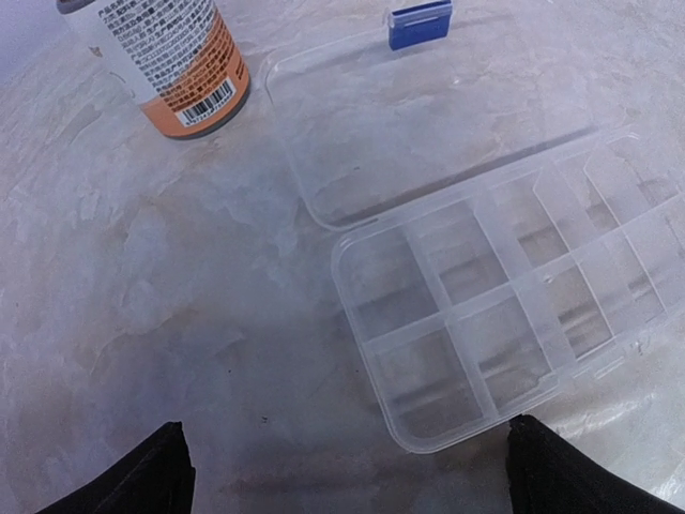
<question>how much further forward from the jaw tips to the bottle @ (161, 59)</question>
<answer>73 mm.</answer>
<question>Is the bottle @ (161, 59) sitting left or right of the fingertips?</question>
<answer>Left.</answer>
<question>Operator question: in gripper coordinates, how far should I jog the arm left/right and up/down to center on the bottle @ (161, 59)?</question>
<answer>68 mm to the left; 102 mm up.</answer>
